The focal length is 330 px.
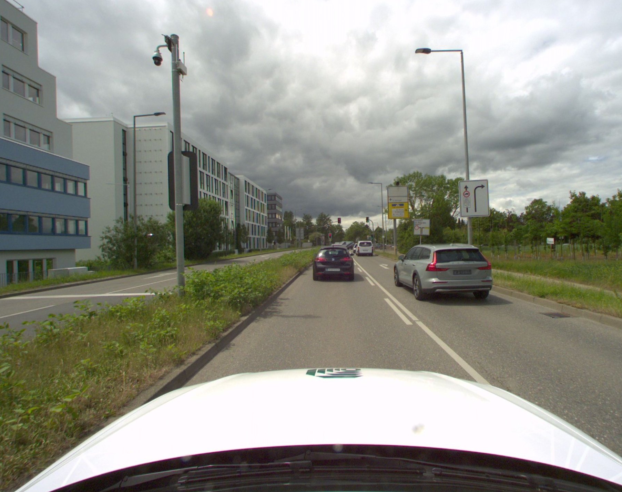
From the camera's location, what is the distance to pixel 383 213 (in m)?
47.0

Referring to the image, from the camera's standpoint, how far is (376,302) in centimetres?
852

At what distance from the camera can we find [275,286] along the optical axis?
9.58 meters

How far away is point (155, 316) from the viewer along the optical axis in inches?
226

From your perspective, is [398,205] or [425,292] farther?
[398,205]

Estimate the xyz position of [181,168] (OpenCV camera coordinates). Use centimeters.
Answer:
(-296, -177, 789)

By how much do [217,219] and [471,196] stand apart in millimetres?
23555

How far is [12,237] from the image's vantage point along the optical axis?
26.0m

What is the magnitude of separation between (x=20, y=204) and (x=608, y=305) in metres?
34.7

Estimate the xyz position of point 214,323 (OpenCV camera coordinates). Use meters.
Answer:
(-1.43, 1.15, 5.15)

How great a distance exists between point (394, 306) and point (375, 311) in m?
0.66

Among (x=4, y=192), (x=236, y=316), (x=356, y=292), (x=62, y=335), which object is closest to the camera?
(x=62, y=335)

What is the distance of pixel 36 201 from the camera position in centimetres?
2801

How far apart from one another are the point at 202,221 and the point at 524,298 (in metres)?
26.0

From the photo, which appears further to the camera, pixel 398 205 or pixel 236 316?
pixel 398 205

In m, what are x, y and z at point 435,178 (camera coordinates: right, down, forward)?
(18.96, -9.96, 49.32)

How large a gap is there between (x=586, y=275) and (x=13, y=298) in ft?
80.8

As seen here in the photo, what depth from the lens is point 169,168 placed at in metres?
8.09

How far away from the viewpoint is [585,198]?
212 ft

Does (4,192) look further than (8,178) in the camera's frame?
No

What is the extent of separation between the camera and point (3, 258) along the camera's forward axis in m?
26.3

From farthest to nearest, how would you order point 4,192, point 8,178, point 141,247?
1. point 8,178
2. point 4,192
3. point 141,247

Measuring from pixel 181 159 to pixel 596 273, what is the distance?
63.1 feet
